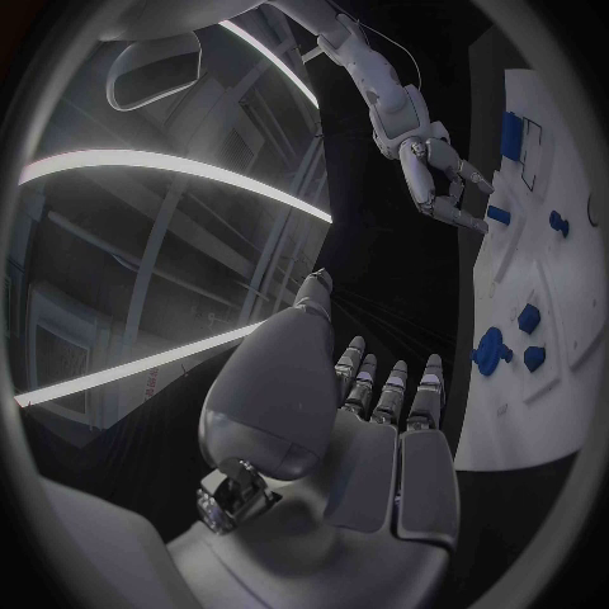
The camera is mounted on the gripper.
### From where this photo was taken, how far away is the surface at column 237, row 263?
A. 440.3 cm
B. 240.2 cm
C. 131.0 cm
B

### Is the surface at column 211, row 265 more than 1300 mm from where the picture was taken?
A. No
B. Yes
B

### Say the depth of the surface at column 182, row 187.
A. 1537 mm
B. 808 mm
A

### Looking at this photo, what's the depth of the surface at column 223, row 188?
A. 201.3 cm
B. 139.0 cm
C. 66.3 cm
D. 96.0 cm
A

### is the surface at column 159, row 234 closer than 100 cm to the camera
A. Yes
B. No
B

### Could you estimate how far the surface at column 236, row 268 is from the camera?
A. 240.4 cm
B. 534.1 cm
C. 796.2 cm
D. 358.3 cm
A

